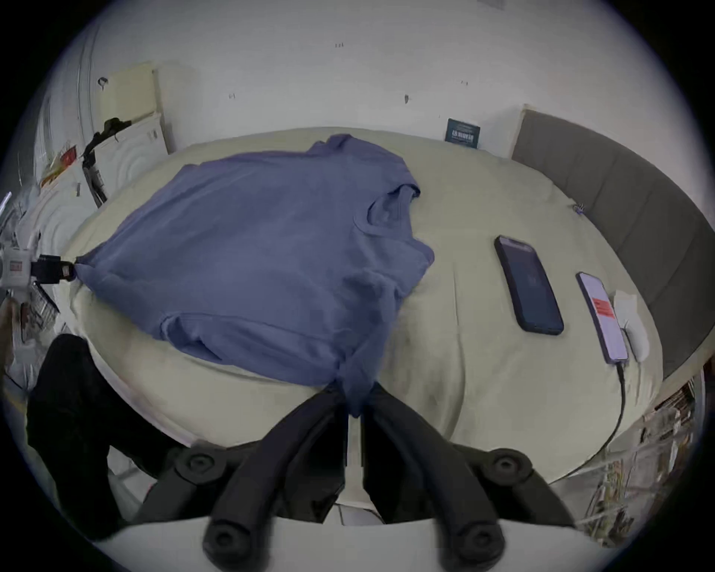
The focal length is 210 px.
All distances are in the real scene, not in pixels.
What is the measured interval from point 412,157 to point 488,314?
1.535ft

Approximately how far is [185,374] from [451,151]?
2.835 feet

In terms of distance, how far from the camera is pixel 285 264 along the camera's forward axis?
20.0 cm

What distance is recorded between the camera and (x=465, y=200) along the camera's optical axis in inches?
12.87

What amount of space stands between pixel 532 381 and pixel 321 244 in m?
0.255

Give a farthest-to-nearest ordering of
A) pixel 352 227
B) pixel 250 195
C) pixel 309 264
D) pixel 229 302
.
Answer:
pixel 250 195, pixel 352 227, pixel 309 264, pixel 229 302

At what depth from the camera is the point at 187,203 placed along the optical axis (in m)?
0.292

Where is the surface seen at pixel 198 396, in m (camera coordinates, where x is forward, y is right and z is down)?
(0.126, -0.131, 0.090)

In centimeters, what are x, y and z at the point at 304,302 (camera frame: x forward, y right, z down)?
(17.4, -4.5, 1.3)

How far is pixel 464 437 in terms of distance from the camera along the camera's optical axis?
0.116m

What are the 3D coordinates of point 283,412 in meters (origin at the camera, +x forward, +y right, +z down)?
(0.129, -0.054, 0.091)

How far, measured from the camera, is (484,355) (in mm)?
157

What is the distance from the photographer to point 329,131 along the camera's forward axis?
755mm

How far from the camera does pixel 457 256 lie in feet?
0.770

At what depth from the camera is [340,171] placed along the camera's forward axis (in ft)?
1.132

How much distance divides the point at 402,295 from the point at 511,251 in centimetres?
18.6

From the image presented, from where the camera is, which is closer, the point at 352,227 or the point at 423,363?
the point at 423,363

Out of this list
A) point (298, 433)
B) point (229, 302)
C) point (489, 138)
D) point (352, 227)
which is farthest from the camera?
point (489, 138)

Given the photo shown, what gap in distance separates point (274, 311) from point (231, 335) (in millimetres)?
42

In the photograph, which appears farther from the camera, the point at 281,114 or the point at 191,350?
the point at 281,114

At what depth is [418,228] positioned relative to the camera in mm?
264

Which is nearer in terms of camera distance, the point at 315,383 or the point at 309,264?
the point at 315,383

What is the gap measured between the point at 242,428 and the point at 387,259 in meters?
0.197
